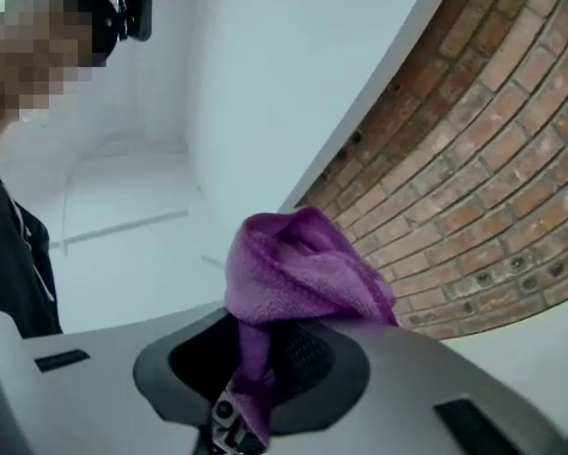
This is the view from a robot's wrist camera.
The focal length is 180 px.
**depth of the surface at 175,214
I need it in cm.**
Approx. 149.3 centimetres

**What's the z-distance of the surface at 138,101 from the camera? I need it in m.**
Approx. 1.123 metres

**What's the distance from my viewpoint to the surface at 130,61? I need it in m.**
Approx. 0.796 metres

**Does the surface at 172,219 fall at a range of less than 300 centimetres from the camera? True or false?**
True

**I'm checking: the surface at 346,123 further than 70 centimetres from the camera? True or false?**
False

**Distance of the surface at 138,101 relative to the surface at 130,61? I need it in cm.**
Approx. 39.4 centimetres

